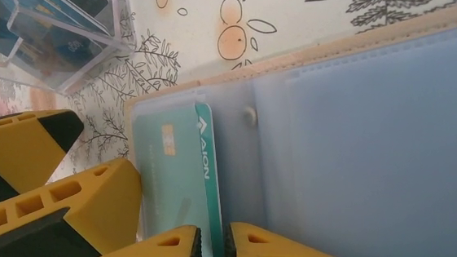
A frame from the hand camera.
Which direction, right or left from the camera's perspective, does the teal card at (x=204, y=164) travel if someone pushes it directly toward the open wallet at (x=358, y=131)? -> right
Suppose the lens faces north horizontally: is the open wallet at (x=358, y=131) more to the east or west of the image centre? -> east
